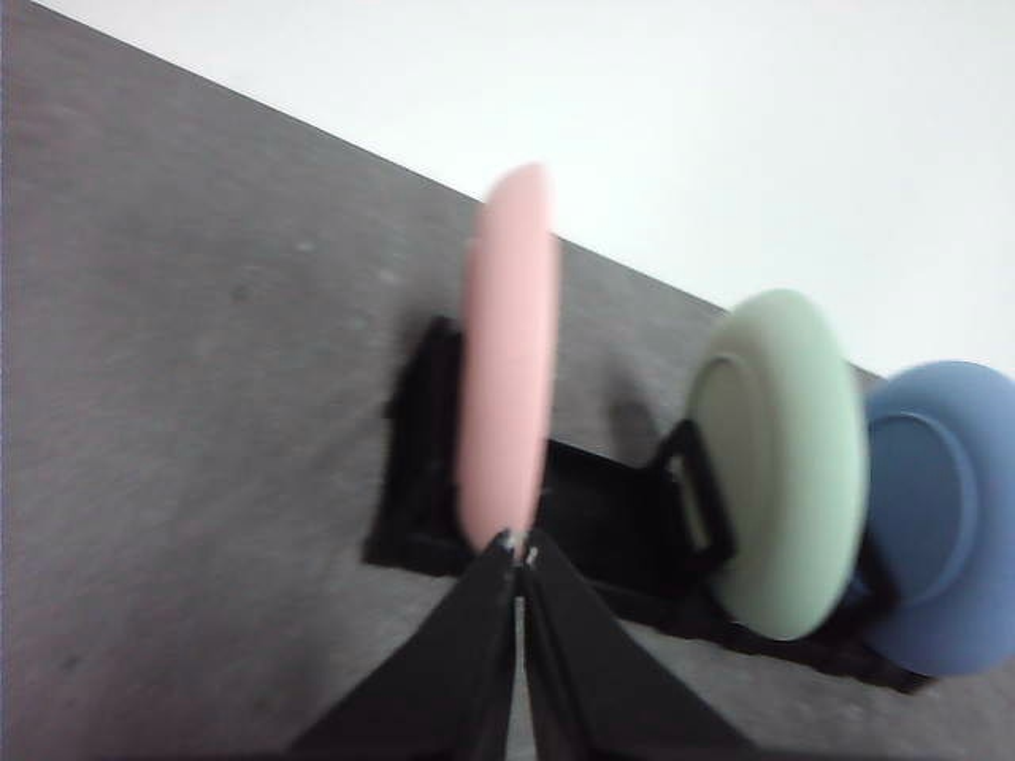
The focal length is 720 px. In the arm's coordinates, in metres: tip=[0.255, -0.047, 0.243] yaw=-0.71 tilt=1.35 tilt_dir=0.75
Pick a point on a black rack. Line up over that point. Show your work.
Black rack: pixel (614, 516)
Where the gripper would land: below the picture
Gap right in the picture ≈ 0.168 m
Gap up in the picture ≈ 0.263 m
Picture right, in the arm's axes = (cos(yaw), sin(yaw)) = (cos(-0.71), sin(-0.71)) = (0.758, -0.652)
Picture up, in the arm's axes = (-sin(yaw), cos(yaw)) = (0.652, 0.758)
Move = gap right * picture right + gap up * picture up = 0.168 * (0.758, -0.652) + 0.263 * (0.652, 0.758) = (0.299, 0.090) m
Target = tip + move = (0.255, -0.047) + (0.299, 0.090) = (0.554, 0.043) m
Length of the move = sqrt(0.299^2 + 0.090^2) = 0.312 m
Already lined up (within 0.02 m)? 0.312 >= 0.02, so no
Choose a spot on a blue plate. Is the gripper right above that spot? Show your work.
Blue plate: pixel (939, 419)
Where the gripper would land: below the picture
Gap right in the picture ≈ 0.298 m
Gap up in the picture ≈ 0.260 m
Picture right, in the arm's axes = (cos(yaw), sin(yaw)) = (cos(-0.71), sin(-0.71)) = (0.758, -0.652)
Picture up, in the arm's axes = (-sin(yaw), cos(yaw)) = (0.652, 0.758)
Move = gap right * picture right + gap up * picture up = 0.298 * (0.758, -0.652) + 0.260 * (0.652, 0.758) = (0.395, 0.003) m
Target = tip + move = (0.255, -0.047) + (0.395, 0.003) = (0.650, -0.044) m
Length of the move = sqrt(0.395^2 + 0.003^2) = 0.395 m
Lined up (within 0.02 m)? 0.395 >= 0.02, so no
